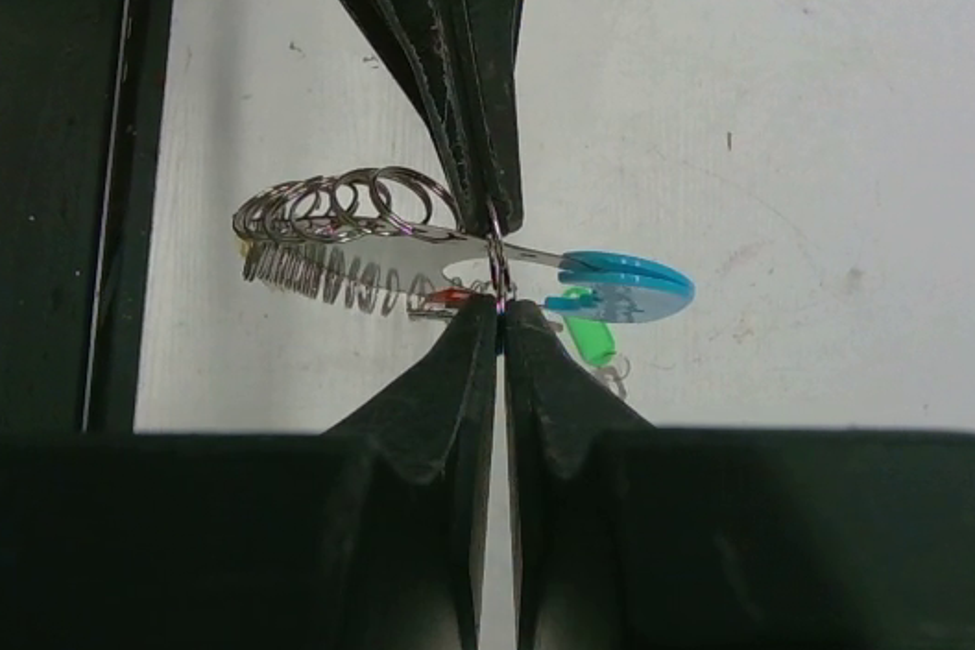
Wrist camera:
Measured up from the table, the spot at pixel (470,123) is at 276 mm.
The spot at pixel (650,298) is 240 mm above the table.
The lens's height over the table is 409 mm.
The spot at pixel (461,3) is 291 mm above the table.
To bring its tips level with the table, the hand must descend 264 mm.
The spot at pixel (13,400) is 0 mm above the table.
